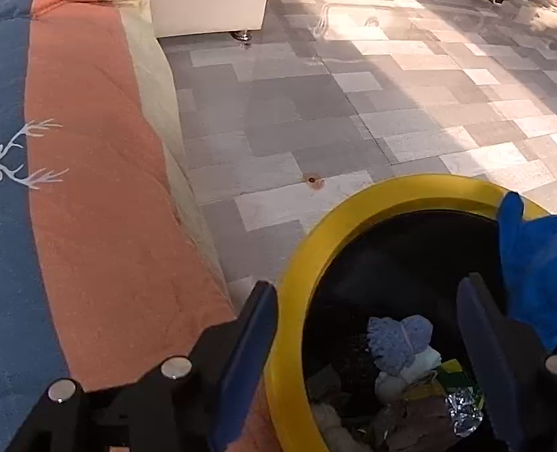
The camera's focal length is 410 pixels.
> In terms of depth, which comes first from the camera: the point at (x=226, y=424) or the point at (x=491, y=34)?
The point at (x=226, y=424)
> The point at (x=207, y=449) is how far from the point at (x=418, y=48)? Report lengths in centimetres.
167.7 cm
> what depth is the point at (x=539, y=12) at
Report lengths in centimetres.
218.8 cm
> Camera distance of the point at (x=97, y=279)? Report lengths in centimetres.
24.1 cm
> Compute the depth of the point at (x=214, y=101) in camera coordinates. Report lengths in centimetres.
109.3 cm
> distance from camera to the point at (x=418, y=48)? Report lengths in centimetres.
145.6 cm
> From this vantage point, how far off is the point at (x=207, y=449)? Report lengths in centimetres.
7.1 cm
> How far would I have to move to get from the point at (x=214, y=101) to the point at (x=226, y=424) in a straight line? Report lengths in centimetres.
109.7 cm
